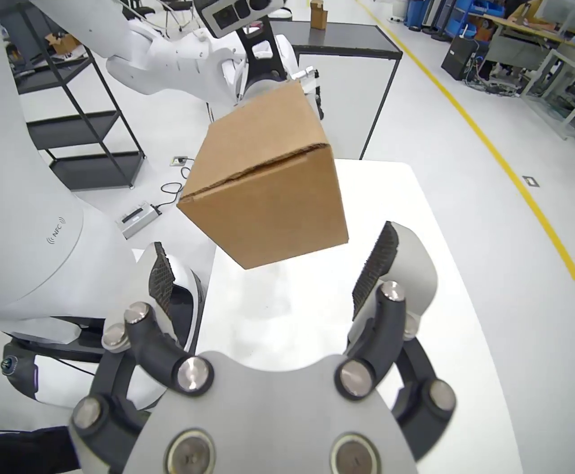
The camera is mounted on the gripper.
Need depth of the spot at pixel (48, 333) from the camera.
Roughly 332 millimeters
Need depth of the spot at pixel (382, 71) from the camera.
Roughly 745 millimeters
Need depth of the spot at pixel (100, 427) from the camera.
Roughly 58 millimeters
